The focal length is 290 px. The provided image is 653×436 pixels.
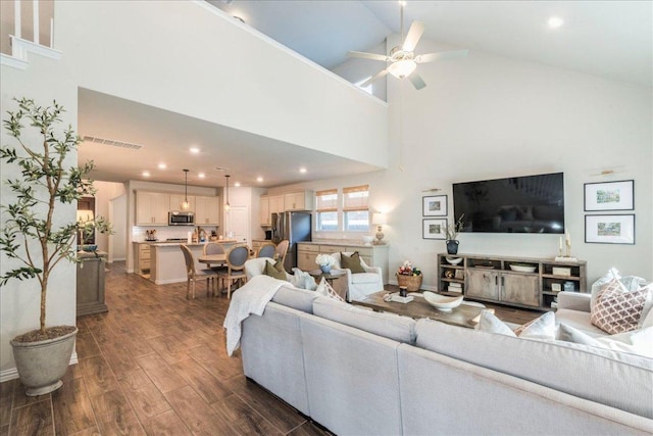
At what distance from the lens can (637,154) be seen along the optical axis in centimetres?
382

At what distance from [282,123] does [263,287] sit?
2.73 meters

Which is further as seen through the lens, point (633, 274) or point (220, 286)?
point (220, 286)

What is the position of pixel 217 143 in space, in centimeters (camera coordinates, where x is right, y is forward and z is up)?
(-165, 434, 113)

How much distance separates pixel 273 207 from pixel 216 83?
213 inches

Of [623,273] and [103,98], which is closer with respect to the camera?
[103,98]

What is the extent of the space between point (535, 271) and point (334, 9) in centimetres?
607

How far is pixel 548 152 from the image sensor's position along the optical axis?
451 centimetres

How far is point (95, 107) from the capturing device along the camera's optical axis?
3.09 m

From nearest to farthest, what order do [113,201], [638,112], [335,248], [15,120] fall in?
[15,120] → [638,112] → [335,248] → [113,201]

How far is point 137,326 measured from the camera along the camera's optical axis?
374 centimetres

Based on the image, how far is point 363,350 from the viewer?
154cm

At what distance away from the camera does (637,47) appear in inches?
122

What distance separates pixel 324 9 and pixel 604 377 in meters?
6.86

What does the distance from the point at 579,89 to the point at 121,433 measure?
21.3 ft

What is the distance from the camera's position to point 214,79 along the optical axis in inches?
139

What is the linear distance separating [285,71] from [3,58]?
9.65 ft

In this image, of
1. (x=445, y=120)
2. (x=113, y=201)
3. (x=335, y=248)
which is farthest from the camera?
(x=113, y=201)

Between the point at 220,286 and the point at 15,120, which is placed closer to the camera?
the point at 15,120

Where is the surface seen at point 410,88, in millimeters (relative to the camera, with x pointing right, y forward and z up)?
(1803, 6129, 2776)

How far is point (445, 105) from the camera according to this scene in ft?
18.5

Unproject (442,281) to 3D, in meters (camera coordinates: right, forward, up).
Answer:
(2.15, 5.30, -1.17)

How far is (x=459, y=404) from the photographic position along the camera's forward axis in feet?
4.04
